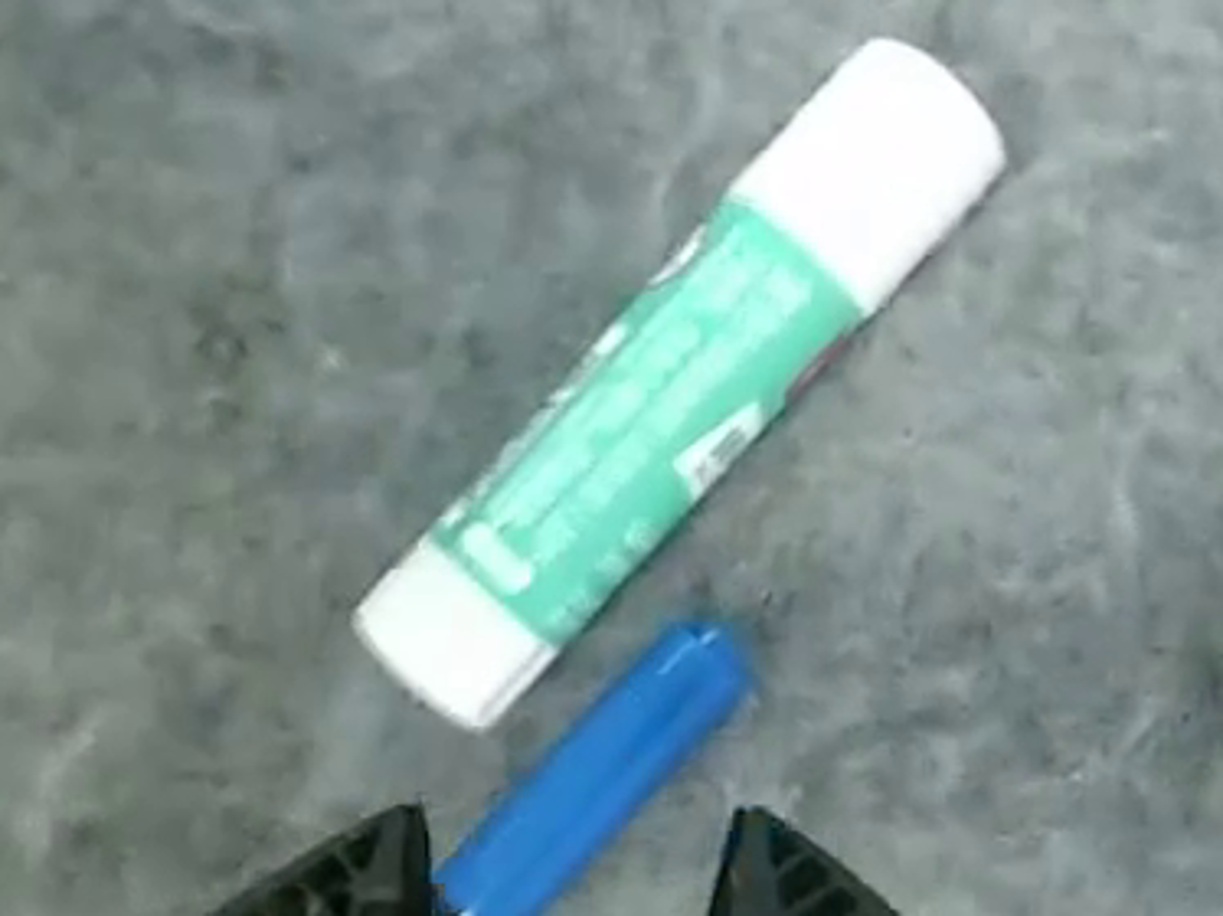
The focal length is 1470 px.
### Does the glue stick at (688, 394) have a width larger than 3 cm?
no

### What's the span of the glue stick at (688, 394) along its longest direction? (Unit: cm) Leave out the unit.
8.3

